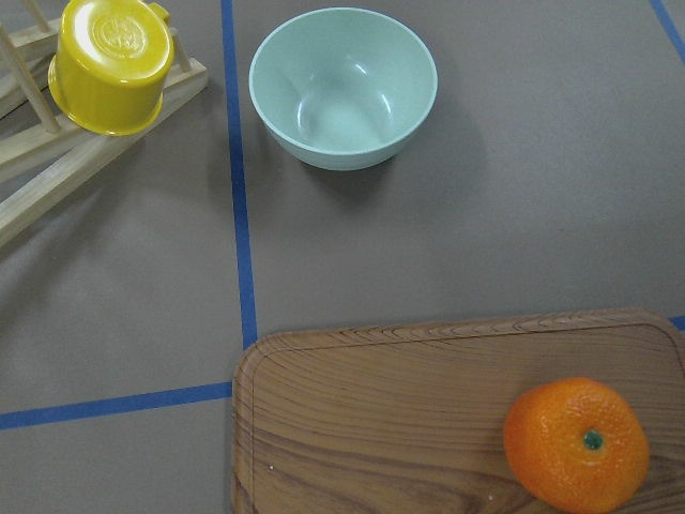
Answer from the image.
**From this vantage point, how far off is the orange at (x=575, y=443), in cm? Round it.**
25 cm from the camera.

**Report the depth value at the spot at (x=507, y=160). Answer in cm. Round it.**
Approximately 40 cm.

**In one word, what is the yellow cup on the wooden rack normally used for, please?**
Drinking

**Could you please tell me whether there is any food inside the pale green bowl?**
No, the pale green bowl is empty.

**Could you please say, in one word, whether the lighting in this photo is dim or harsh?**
Dim

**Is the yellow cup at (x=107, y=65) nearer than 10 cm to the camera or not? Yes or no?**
no

